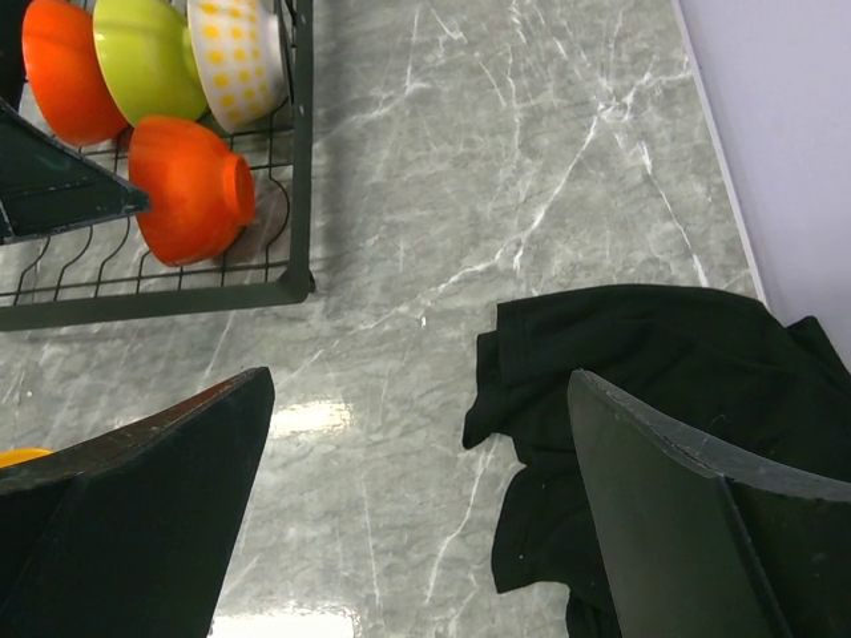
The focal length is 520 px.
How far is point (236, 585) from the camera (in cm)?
37.1
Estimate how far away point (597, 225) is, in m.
0.429
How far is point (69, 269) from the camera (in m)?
0.448
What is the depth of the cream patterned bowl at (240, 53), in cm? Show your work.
Real size ≈ 6.5 cm
Edges: (196, 68), (282, 56)
Apparent size = √((282 − 196)² + (68 − 56)²) = 87 px
Depth = focal length × real size ÷ apparent size = 520 × 6.5 ÷ 87 = 38.9 cm
